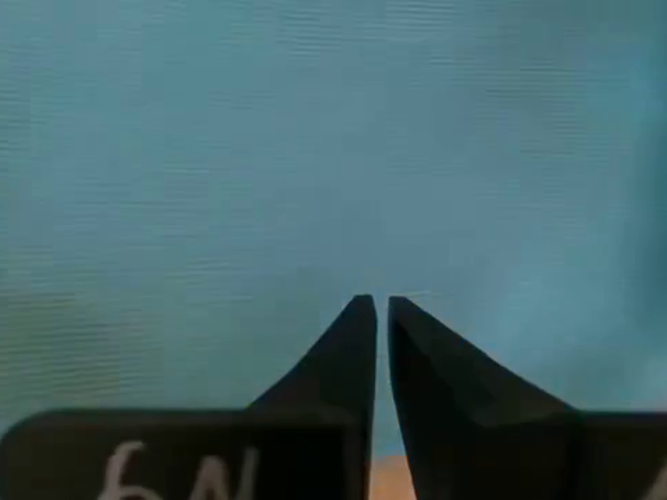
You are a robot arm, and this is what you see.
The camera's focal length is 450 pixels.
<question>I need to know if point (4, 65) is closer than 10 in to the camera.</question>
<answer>Yes.</answer>
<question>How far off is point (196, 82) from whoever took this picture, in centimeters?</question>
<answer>~13.9 cm.</answer>
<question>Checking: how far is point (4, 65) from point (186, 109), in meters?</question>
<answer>~0.051 m.</answer>
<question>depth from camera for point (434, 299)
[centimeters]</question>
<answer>~14.6 cm.</answer>
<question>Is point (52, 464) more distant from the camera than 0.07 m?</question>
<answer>No.</answer>
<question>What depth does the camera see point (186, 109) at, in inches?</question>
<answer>~5.4 in.</answer>
